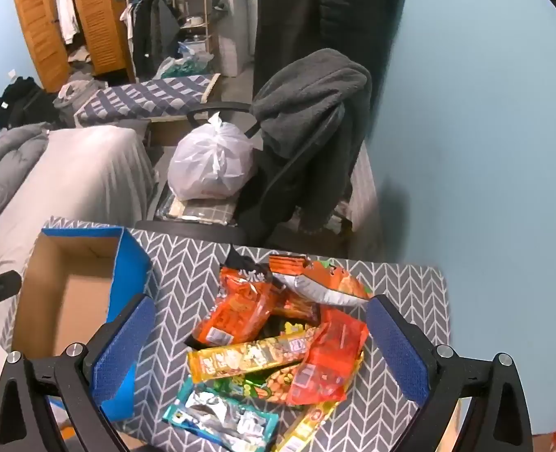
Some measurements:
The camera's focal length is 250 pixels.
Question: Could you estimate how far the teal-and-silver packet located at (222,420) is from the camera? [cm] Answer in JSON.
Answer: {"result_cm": 26.5}

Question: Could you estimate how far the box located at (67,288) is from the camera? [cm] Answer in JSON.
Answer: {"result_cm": 37.5}

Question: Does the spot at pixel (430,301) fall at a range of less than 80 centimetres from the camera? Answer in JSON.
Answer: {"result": true}

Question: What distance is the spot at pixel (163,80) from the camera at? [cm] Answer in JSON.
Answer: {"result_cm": 154.1}

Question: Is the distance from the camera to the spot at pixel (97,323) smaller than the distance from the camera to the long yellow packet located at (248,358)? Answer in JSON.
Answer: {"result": false}

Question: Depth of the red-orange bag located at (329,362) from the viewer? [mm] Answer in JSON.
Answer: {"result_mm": 282}

